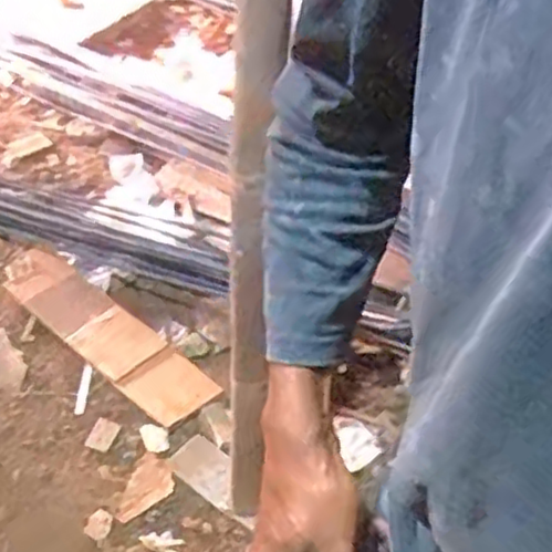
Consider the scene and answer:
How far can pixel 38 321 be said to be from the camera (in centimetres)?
159.4

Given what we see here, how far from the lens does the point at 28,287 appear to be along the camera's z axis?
1648 mm

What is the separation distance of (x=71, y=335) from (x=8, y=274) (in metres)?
0.252

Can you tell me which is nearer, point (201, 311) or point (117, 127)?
point (201, 311)

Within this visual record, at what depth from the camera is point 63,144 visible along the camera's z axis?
2051mm

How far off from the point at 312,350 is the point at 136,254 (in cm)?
133.1

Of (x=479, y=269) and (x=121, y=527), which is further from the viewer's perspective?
(x=121, y=527)

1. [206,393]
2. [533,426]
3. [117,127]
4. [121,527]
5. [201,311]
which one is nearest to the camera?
[533,426]

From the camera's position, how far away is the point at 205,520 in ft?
4.342

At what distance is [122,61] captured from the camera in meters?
2.351

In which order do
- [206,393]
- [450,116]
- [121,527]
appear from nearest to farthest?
1. [450,116]
2. [121,527]
3. [206,393]

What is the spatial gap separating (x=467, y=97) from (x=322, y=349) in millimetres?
208

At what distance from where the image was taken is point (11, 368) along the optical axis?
151.7cm

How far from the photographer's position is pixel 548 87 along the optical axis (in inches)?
10.90

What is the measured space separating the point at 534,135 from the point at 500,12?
4.3cm

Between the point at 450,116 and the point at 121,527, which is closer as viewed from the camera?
the point at 450,116

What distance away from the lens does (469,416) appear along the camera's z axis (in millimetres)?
326

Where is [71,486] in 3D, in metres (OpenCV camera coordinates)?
(-0.378, 0.388, 1.345)

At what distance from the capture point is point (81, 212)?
1872 mm

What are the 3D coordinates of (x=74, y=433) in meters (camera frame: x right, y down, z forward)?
(-0.389, 0.302, 1.419)

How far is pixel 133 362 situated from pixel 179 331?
134mm

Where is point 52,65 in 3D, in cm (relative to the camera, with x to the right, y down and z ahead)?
(-68.3, -63.2, 235.6)

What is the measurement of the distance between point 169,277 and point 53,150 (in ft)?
1.917
